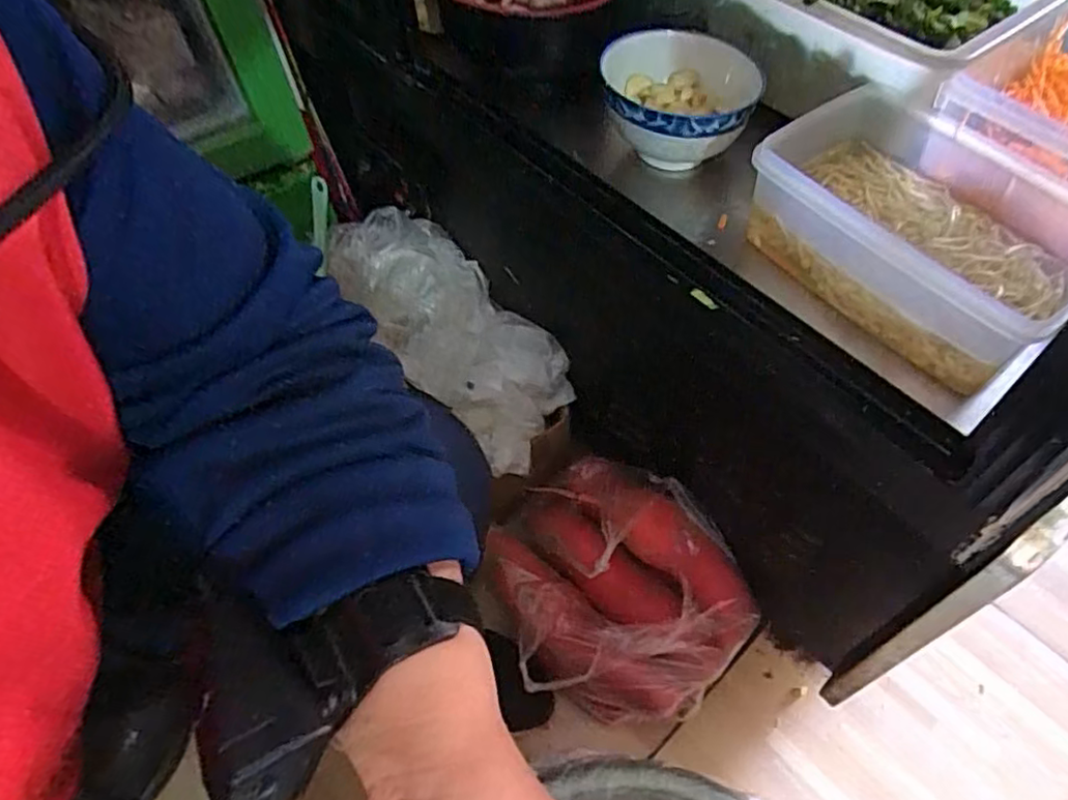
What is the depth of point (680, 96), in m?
0.498
